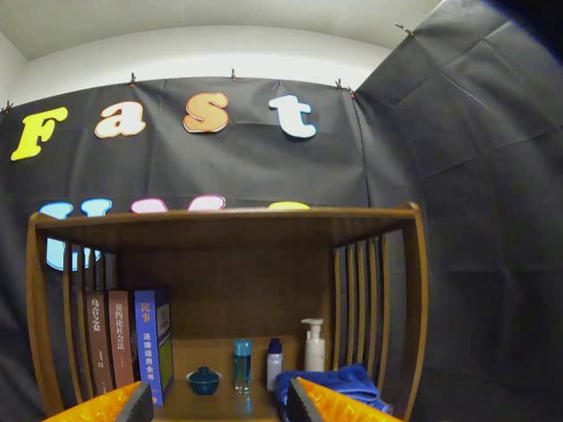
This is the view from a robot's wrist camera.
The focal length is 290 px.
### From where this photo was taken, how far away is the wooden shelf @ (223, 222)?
0.374 m

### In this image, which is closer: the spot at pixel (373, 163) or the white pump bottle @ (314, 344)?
the white pump bottle @ (314, 344)

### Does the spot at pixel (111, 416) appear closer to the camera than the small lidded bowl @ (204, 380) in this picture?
yes

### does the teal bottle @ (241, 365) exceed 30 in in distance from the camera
no

